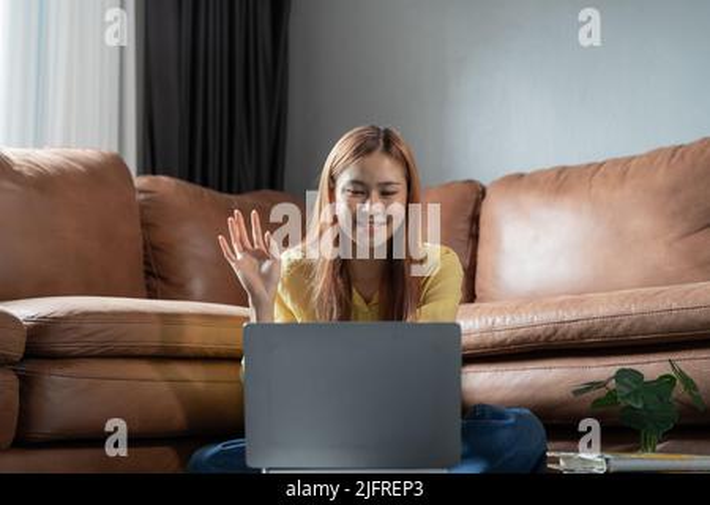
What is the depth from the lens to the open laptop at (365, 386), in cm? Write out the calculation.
Edges: (244, 395), (461, 395)
Actual size parallel to the image plane ≈ 29.3 cm
Apparent size = 461 - 244 = 217 px
Focal length ≈ 1140 px
Distance from the camera = focal length * actual size / apparent size = 1140 * 29.3 / 217 = 153.9 cm
